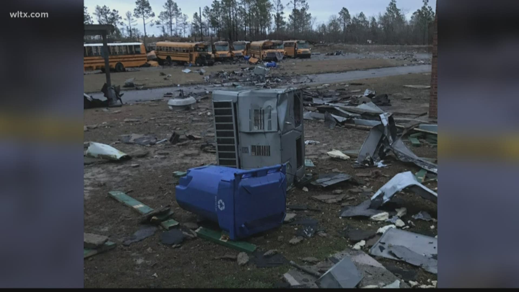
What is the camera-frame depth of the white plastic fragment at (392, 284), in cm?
358.0
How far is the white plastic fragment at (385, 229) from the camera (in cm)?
476.2
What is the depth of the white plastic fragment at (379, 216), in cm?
514.1
